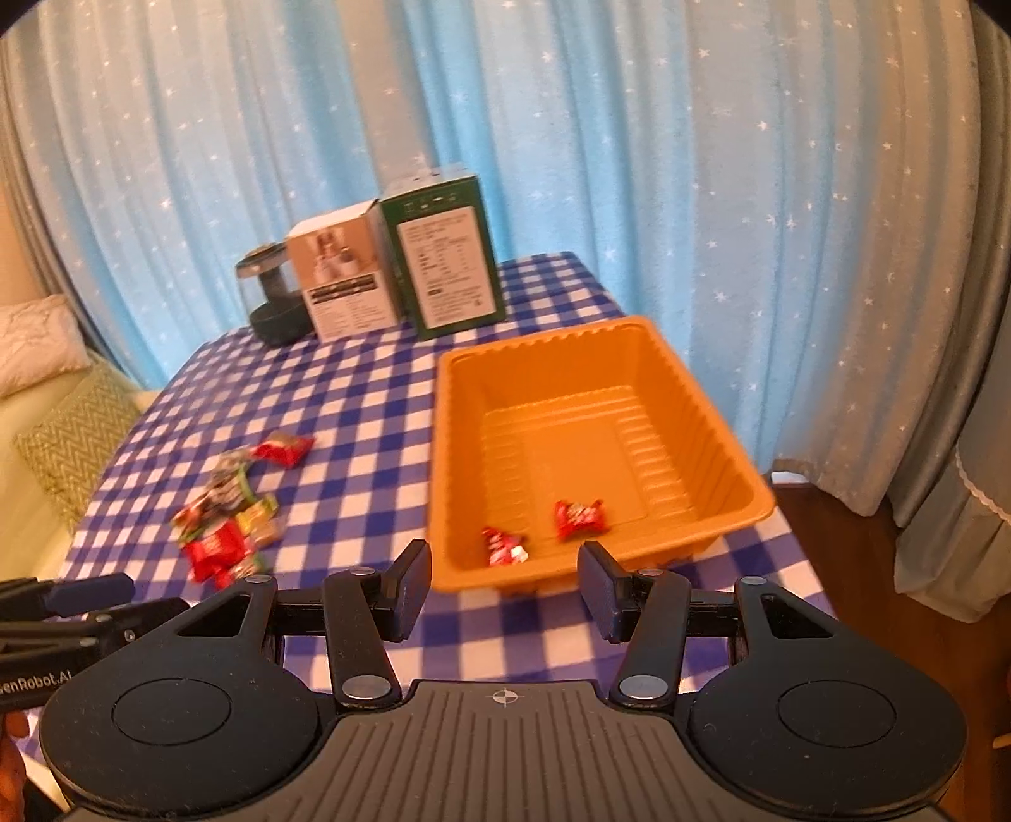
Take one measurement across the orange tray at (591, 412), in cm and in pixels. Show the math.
True span ≈ 21.4 cm
Edge pixels: (432, 481), (725, 424)
Span in pixels = √((725 − 432)² + (481 − 424)²) = 298 px
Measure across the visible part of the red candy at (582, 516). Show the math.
True span ≈ 3.7 cm
Edge pixels: (555, 521), (604, 513)
Span in pixels = √((604 − 555)² + (521 − 513)²) = 50 px
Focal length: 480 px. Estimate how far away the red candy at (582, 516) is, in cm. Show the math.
Depth = focal length × true span / span in pixels = 480 × 3.7 / 50 = 35.5 cm
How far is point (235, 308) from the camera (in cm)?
107.5
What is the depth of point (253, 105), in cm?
69.9
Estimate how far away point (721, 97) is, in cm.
58.8
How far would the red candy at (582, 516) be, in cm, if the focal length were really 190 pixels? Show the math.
Depth = focal length × true span / span in pixels = 190 × 3.7 / 50 = 14.1 cm
